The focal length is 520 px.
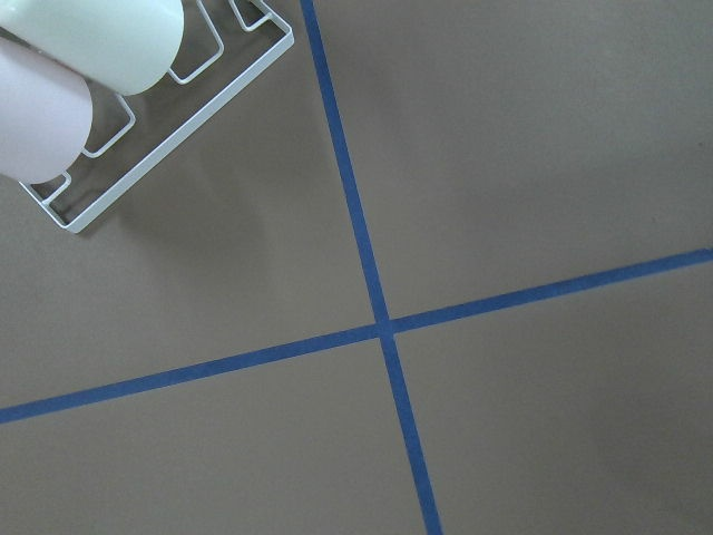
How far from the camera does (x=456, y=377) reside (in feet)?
1.15

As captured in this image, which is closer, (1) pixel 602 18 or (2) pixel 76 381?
(2) pixel 76 381

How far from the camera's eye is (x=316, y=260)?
1.221 feet

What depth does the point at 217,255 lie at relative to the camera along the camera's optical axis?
1.233 feet

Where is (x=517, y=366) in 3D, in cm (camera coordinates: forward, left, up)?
(35.2, -10.9, -6.5)

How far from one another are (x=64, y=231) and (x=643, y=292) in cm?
41.9

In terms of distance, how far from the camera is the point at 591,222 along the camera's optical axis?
370mm

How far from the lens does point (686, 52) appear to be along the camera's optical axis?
0.40 meters

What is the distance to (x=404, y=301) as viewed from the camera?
0.36 m

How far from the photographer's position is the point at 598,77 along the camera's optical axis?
39.4 cm

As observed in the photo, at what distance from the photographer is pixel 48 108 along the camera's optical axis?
0.927 ft

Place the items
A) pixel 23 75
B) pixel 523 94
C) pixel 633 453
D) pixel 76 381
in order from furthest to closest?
pixel 523 94 → pixel 76 381 → pixel 633 453 → pixel 23 75

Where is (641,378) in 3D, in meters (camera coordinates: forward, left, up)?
(0.347, -0.190, -0.072)

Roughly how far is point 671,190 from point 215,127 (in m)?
0.34

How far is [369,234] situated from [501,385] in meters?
0.14

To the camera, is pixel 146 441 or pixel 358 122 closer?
pixel 146 441

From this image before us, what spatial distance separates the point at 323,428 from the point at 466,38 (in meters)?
0.31

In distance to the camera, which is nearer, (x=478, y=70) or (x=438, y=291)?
(x=438, y=291)

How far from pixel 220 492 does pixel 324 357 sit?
11.1cm

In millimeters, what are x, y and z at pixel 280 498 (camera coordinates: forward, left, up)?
(340, 51, -150)

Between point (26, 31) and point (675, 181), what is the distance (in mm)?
418

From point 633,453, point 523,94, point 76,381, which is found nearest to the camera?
point 633,453

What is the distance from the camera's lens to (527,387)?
34.9 cm
